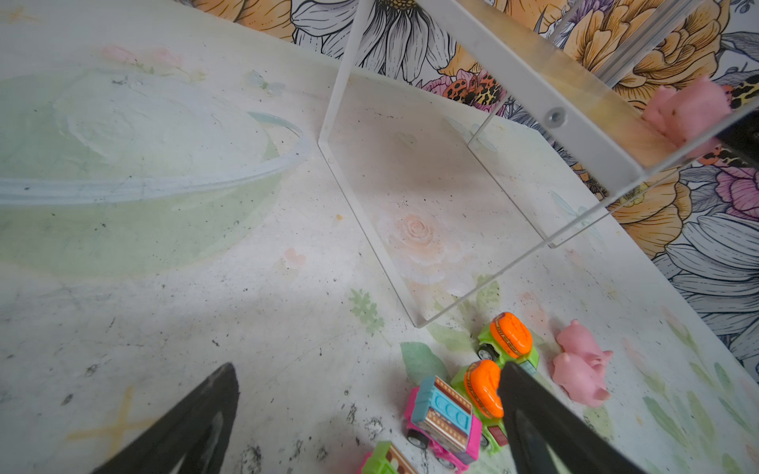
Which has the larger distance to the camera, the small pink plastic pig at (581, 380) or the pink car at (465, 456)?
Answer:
the small pink plastic pig
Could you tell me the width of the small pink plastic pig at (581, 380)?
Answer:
3.0 centimetres
